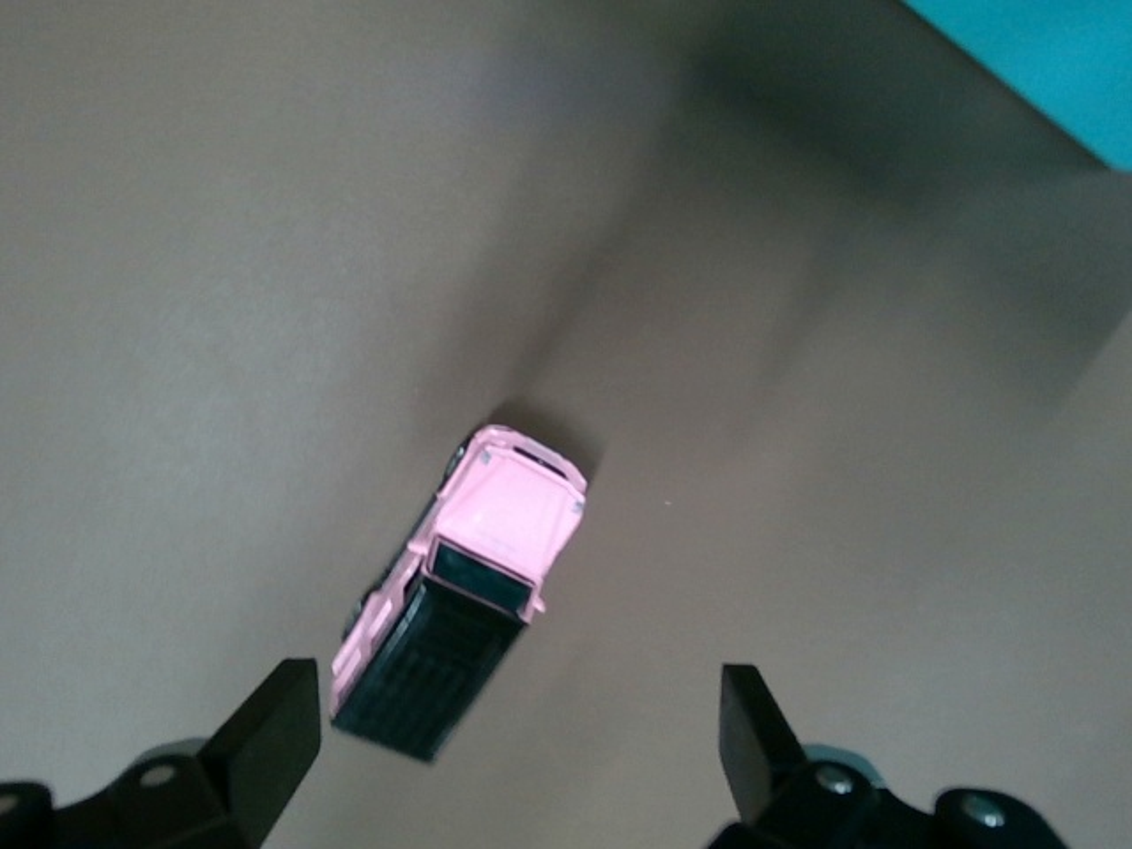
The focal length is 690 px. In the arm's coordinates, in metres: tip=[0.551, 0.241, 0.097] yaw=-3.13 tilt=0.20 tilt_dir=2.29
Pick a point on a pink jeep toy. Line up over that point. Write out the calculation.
Pink jeep toy: pixel (430, 632)
Spot straight below the gripper: (514, 599)
Gap right in the picture ≈ -0.025 m
Gap up in the picture ≈ -0.008 m
Picture right, in the arm's axes = (cos(yaw), sin(yaw)) = (cos(-3.13), sin(-3.13)) = (-1.000, -0.012)
Picture up, in the arm's axes = (-sin(yaw), cos(yaw)) = (0.012, -1.000)
Move = gap right * picture right + gap up * picture up = -0.025 * (-1.000, -0.012) + (-0.008) * (0.012, -1.000) = (0.025, 0.008) m
Goal = tip + move = (0.551, 0.241) + (0.025, 0.008) = (0.576, 0.249) m
Distance to move = sqrt(0.025^2 + 0.008^2) = 0.026 m
Already lined up (within 0.02 m)? 0.026 >= 0.02, so no
